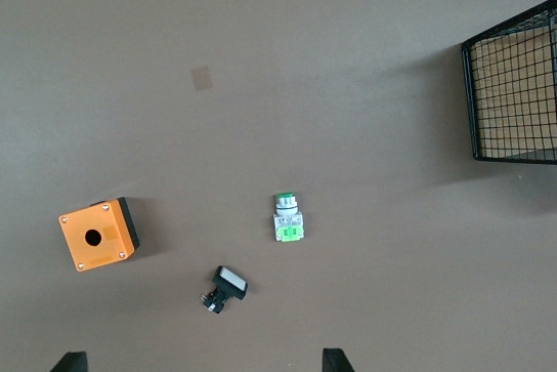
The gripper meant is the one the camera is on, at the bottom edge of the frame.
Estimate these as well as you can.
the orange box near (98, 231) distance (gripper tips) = 37.4 cm
